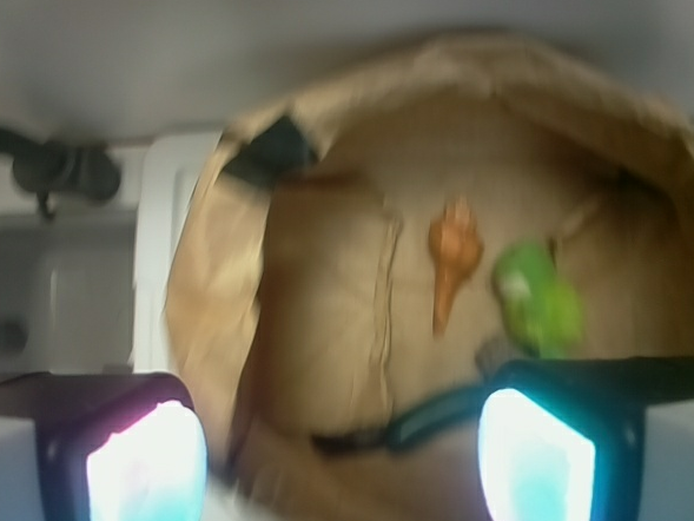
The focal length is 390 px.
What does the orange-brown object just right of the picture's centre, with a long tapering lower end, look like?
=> a spiral seashell
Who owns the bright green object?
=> can't tell from the photo
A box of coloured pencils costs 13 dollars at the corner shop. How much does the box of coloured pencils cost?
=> 13 dollars
Need depth of pixel <560, 190> from the camera. Tell me briefly.
=> Somewhere near 8.9 inches.
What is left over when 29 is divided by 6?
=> Dividing 29 by 6 leaves a remainder of 5.
Give me the direct distance from pixel <317, 354> to the brown paper bag located at <322, 184>. Tell me briefly.
=> ~3.9 inches
Of the brown paper bag located at <322, 184> and the point located at <536, 301>, which lies nearer to the camera? Answer in a sentence.
=> The nearer one is the point located at <536, 301>.
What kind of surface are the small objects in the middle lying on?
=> crumpled brown paper
